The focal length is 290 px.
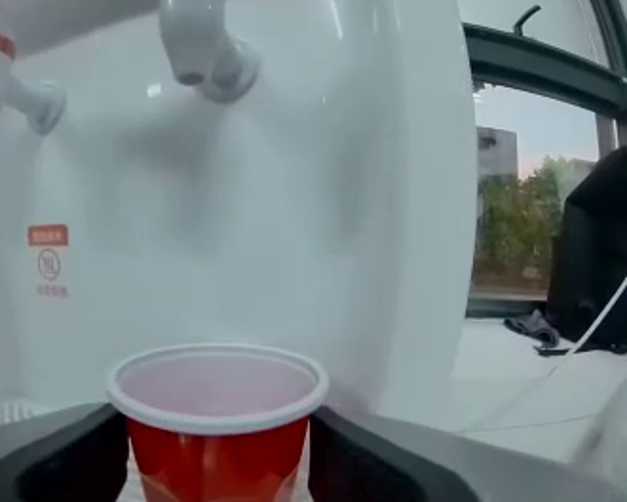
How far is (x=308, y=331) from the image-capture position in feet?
0.402

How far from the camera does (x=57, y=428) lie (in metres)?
0.043

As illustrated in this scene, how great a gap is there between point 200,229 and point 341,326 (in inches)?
2.89

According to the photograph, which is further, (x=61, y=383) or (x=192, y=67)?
(x=61, y=383)

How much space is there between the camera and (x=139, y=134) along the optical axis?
108 mm

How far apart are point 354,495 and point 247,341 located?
0.076 metres

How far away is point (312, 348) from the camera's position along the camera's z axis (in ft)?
0.404

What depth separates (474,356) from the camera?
48.7cm

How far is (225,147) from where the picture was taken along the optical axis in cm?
11.6

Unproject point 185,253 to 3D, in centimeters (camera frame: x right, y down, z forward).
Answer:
(-5.6, 0.1, 11.8)

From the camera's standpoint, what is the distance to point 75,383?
0.117 m

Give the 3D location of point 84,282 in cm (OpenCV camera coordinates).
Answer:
(-11.5, 1.5, 11.5)

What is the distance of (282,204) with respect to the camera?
119 mm

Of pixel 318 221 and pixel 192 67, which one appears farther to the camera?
pixel 318 221

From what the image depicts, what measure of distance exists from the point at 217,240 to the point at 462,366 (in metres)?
0.476

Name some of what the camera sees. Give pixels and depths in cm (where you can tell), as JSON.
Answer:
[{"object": "upright red cup", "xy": [219, 457], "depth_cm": 5.9}, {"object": "water dispenser", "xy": [369, 170]}]

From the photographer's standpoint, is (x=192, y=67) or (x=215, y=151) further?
(x=215, y=151)

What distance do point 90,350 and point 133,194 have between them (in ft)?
0.294
